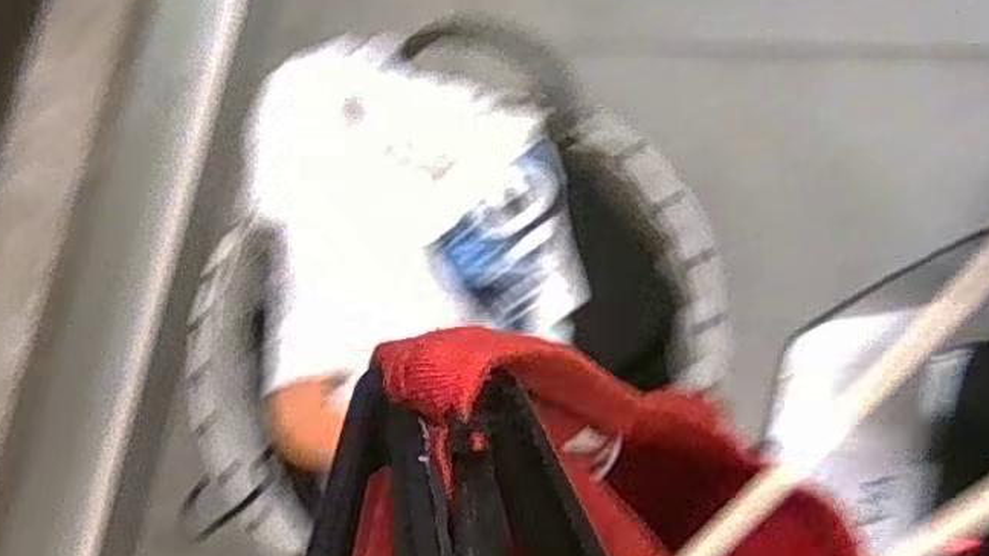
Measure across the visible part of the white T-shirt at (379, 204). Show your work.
Actual size ≈ 21.7 cm
Endpoints: (262, 221), (563, 180)
Size in pixels = √((563 − 262)² + (221 − 180)²) = 304 px
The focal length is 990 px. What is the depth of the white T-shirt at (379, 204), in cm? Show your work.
Depth = focal length × actual size ÷ size in pixels = 990 × 21.7 ÷ 304 = 70.7 cm
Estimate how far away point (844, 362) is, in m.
0.680
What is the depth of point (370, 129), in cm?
71.1
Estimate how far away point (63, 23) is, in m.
0.946
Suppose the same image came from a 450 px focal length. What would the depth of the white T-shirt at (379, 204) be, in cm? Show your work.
Depth = focal length × actual size ÷ size in pixels = 450 × 21.7 ÷ 304 = 32.1 cm
